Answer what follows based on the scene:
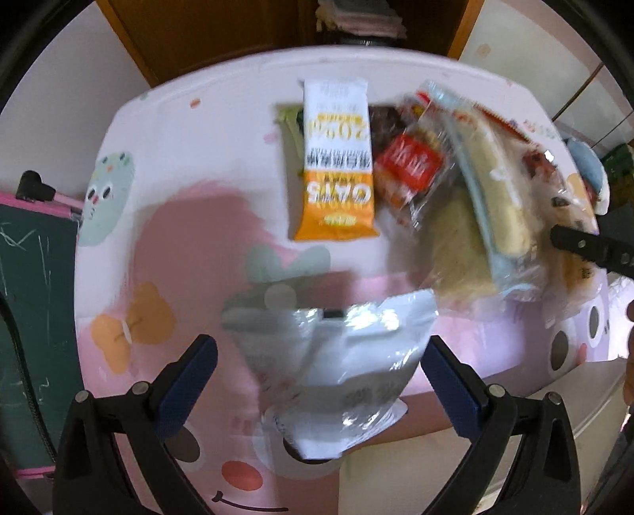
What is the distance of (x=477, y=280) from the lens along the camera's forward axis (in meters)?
0.110

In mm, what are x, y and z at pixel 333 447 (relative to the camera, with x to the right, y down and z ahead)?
(8, 80, 88)

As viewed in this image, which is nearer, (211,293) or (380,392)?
(380,392)

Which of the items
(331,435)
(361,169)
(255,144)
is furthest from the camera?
(255,144)

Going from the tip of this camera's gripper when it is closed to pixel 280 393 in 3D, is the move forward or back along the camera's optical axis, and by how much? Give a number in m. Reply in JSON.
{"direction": "back", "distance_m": 0.039}

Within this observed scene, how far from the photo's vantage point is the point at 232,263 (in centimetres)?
15.8

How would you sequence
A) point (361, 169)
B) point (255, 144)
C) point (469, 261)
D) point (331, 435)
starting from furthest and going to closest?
point (255, 144)
point (361, 169)
point (469, 261)
point (331, 435)

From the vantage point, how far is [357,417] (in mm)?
88

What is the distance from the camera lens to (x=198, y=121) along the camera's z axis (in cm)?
18.3

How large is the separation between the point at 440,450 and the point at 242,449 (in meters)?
0.146

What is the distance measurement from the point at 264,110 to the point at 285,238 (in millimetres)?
125

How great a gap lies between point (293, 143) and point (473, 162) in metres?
0.131

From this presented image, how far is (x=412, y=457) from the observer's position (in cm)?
12.7

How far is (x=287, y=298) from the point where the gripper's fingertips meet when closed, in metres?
0.032

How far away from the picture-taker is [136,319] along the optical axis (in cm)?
15.3

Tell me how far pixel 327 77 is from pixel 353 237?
6.87 inches

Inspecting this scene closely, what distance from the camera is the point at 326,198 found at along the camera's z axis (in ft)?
0.451

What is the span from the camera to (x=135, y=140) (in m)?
0.185

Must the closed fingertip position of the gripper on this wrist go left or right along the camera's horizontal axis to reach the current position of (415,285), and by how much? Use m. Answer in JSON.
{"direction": "right", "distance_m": 0.066}

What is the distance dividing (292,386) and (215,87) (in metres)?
0.280

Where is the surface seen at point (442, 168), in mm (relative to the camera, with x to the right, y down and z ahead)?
(69, -55, 112)

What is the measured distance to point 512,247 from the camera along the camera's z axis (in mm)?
98

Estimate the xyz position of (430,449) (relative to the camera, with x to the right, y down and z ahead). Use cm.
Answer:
(8.5, 13.2, 12.7)

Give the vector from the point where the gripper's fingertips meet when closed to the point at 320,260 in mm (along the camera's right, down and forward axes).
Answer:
(4, -40, 26)

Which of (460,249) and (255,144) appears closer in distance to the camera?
(460,249)

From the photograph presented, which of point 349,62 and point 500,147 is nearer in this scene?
point 500,147

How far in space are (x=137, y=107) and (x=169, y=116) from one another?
0.084m
